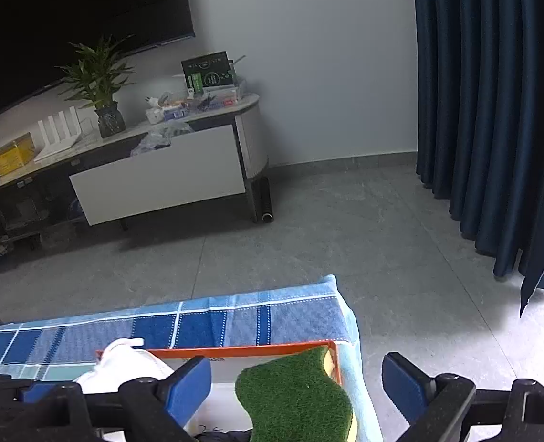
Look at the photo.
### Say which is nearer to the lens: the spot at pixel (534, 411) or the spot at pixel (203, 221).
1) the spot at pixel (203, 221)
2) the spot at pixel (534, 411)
2)

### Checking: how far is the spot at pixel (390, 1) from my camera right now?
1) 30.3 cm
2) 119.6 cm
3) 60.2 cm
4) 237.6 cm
2)

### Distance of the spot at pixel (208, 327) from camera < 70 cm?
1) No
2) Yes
2)

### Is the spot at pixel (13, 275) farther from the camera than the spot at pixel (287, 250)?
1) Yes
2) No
1)

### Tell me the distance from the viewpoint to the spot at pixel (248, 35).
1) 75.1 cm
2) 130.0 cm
2)

